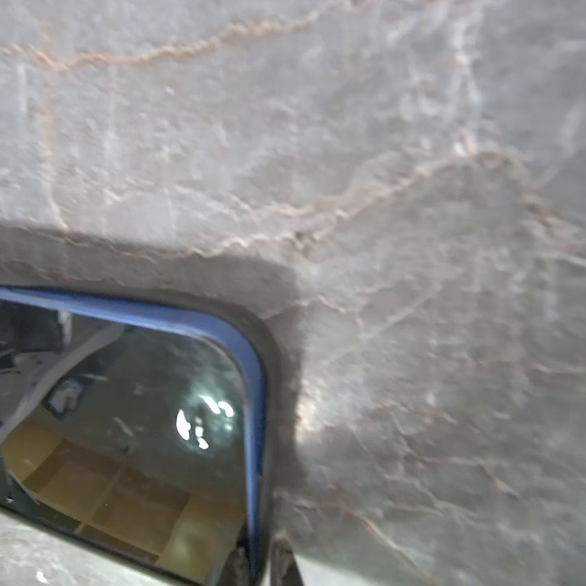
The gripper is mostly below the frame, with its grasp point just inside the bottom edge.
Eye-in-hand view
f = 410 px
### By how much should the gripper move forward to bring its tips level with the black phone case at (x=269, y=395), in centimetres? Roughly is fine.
1

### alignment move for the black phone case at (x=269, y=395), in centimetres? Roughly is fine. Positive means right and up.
(0, 4)

